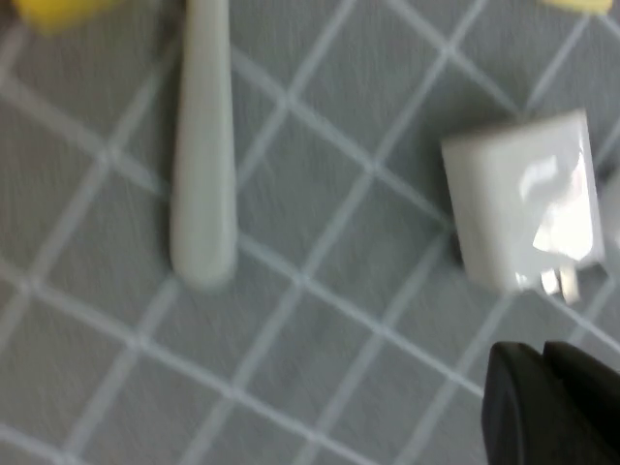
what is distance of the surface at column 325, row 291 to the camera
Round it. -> approximately 0.24 m
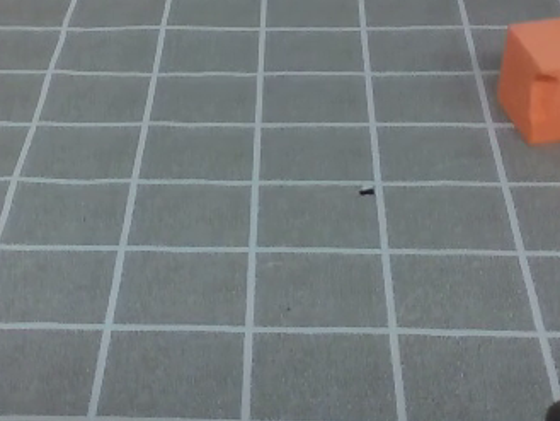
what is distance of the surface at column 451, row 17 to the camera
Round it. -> approximately 0.55 m
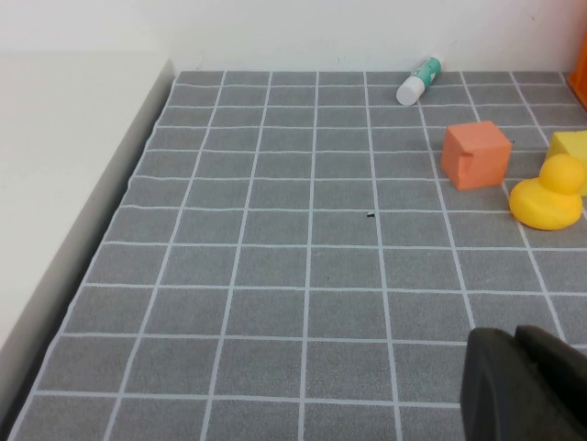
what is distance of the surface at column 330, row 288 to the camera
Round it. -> approximately 0.38 m
